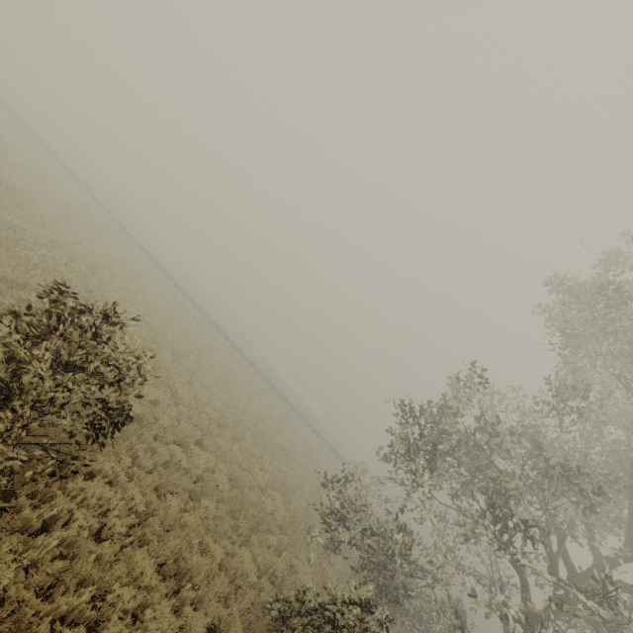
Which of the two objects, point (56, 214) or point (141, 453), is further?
point (56, 214)

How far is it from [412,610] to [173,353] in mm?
16076

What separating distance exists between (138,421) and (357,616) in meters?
7.50

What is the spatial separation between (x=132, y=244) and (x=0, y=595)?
27098mm

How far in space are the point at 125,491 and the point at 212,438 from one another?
5603 mm

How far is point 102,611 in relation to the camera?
16.5ft

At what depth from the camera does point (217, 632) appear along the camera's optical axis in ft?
21.7

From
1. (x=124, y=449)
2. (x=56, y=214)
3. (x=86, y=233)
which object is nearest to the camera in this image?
(x=124, y=449)

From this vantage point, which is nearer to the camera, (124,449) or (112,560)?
(112,560)

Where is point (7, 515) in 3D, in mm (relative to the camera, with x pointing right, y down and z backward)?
(-4536, 2925, -4645)

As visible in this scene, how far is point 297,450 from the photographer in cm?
2156

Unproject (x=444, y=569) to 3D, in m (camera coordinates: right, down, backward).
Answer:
(3.65, 7.20, -9.02)

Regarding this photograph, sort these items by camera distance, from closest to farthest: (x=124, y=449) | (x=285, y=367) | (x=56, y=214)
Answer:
(x=124, y=449), (x=56, y=214), (x=285, y=367)

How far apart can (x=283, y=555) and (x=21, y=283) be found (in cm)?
1173

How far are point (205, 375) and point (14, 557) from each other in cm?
1354

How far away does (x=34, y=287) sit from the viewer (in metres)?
9.48

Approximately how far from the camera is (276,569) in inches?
363

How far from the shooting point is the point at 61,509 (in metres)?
5.49

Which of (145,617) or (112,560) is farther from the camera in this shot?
(112,560)

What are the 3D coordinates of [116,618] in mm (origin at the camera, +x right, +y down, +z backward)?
(-3068, 4628, -4848)

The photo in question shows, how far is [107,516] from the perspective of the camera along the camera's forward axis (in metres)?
6.06
